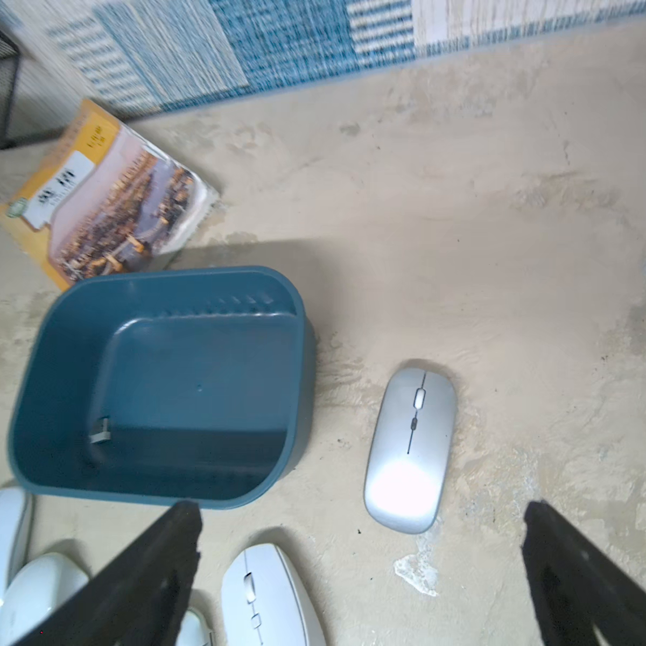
the lone silver mouse at [409, 447] left-right relation to gripper: Right
measured depth of the lone silver mouse at [409, 447]: 26.9 centimeters
